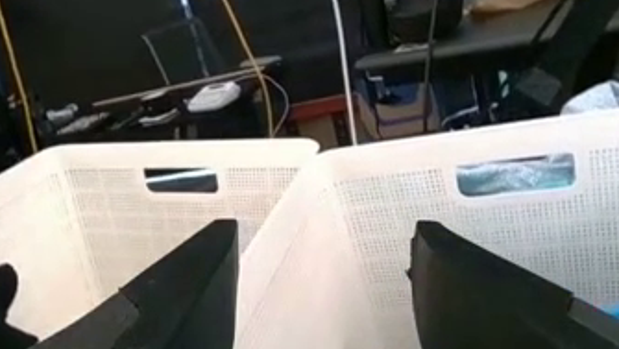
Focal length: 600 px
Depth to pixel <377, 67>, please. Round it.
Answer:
I'd say 114 centimetres.
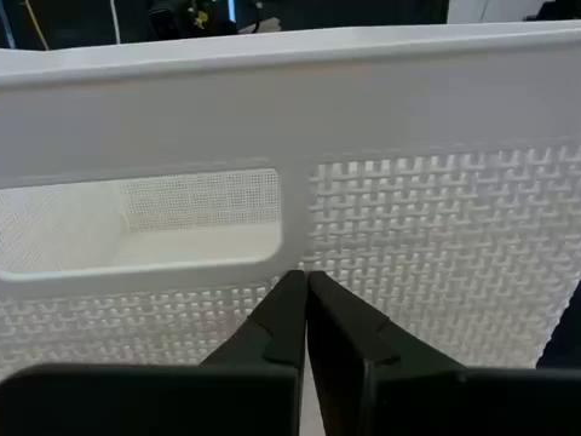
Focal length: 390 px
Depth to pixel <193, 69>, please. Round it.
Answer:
I'd say 8 centimetres.
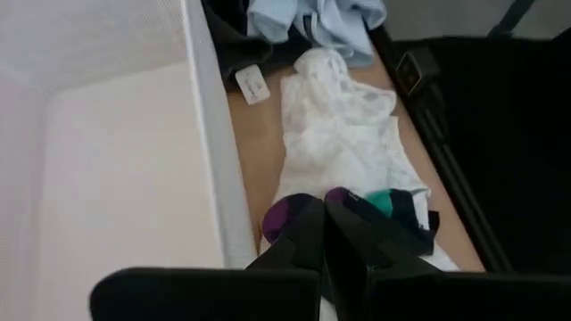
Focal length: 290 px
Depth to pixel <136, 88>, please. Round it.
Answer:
I'd say 42 centimetres.
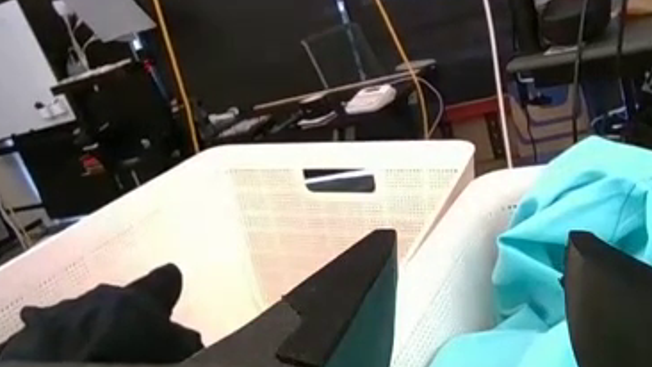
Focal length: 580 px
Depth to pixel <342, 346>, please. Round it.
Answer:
I'd say 7 centimetres.
